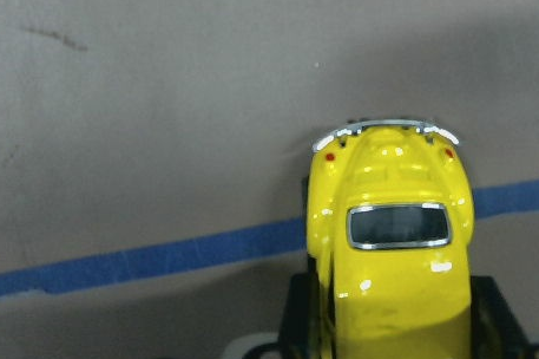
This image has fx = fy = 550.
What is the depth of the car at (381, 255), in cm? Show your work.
Real span ≈ 4.2 cm
Opposite edges: (309, 255), (466, 255)
Span in the image = 466 − 309 = 157 px
Distance from the camera = focal length × real span ÷ span in the image = 550 × 4.2 ÷ 157 = 14.7 cm
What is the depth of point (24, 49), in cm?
14.8
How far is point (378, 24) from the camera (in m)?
0.152
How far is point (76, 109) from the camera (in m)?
0.151
